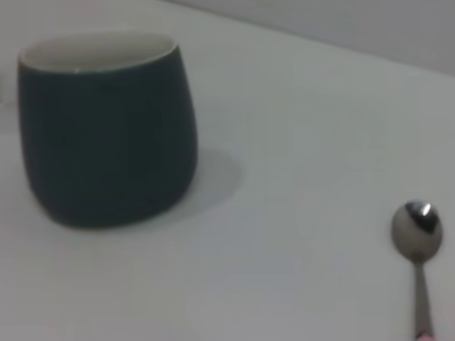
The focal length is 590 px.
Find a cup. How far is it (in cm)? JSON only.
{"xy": [109, 132], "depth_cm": 29.5}
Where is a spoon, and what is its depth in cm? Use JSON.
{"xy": [416, 227], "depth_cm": 29.2}
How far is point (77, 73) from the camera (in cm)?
28.6
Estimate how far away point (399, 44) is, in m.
0.560
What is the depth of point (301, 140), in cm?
41.5
